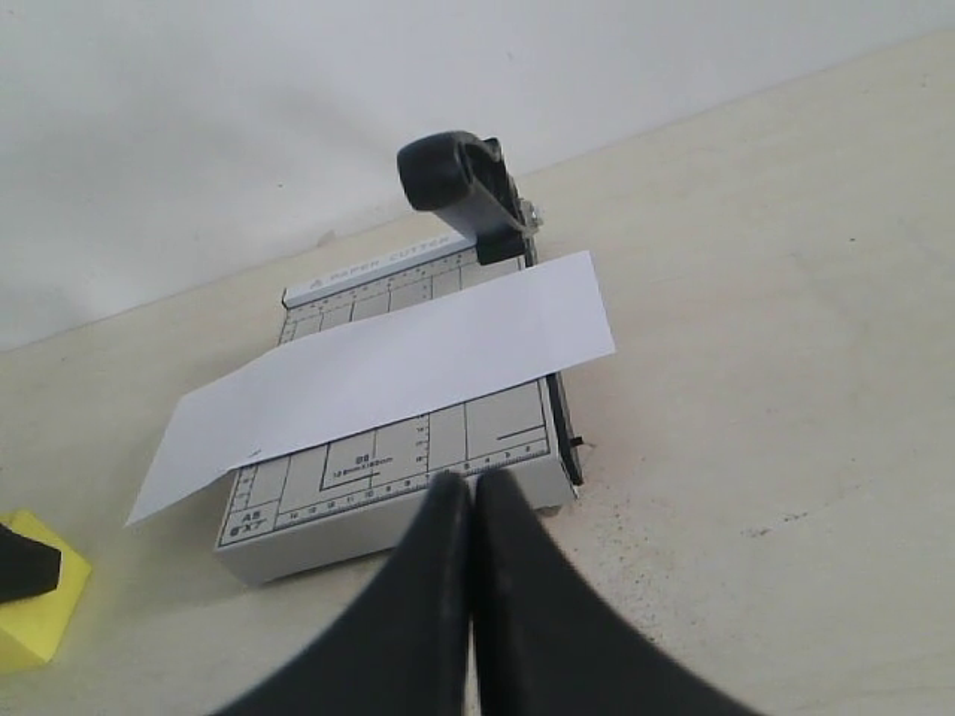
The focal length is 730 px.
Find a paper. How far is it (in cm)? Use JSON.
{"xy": [343, 381], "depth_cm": 43.0}
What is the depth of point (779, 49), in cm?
57.3
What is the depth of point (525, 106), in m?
0.59
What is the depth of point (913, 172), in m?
0.45
